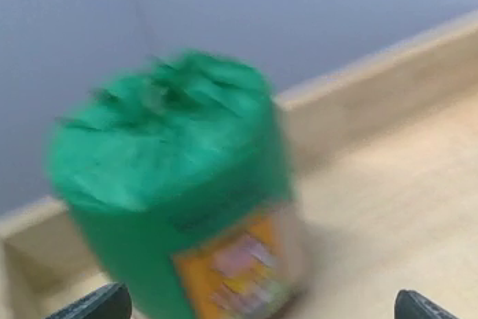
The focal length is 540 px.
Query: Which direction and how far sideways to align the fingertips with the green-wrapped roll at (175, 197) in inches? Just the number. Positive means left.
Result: 1.4
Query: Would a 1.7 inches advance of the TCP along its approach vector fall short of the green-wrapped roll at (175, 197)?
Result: Yes.
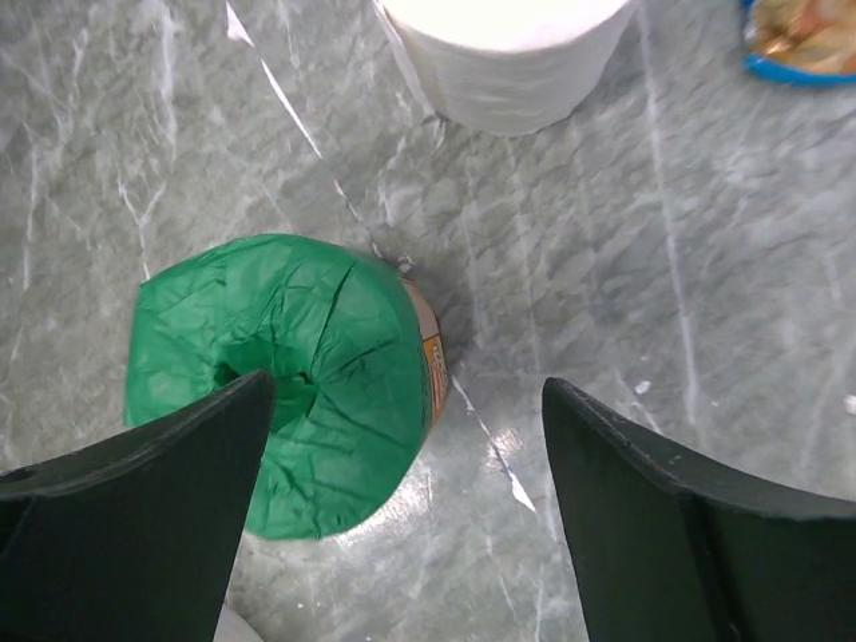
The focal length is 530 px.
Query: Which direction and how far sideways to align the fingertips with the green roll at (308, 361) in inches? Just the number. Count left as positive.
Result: 1.4
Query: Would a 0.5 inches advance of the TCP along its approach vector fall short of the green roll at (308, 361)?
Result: Yes.
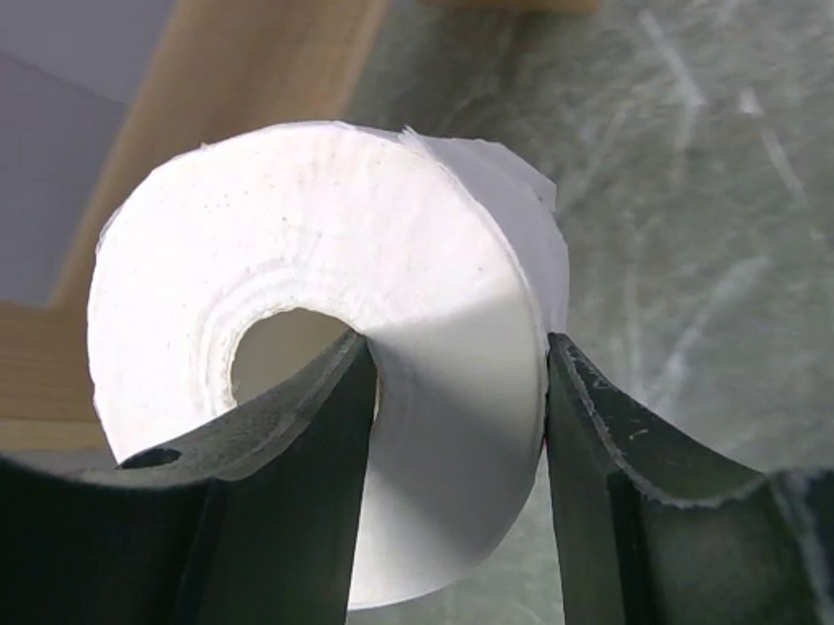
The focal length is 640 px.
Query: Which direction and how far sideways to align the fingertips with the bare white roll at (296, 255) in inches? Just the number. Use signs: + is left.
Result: 1.4
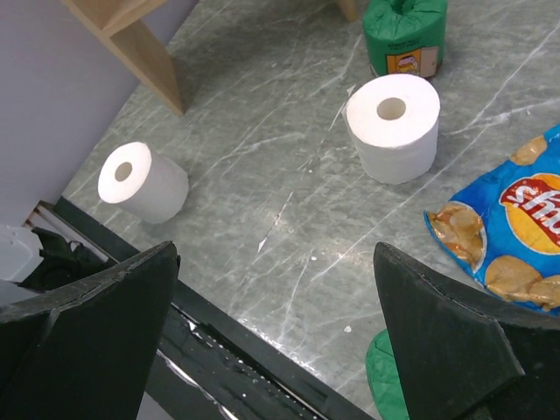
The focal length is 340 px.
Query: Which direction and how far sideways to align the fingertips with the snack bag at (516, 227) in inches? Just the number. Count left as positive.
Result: -10.7
